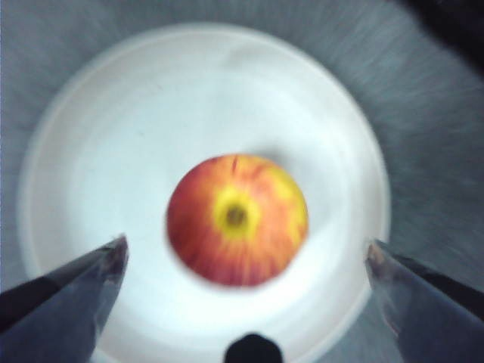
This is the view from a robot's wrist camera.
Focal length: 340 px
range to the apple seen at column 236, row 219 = 15 centimeters
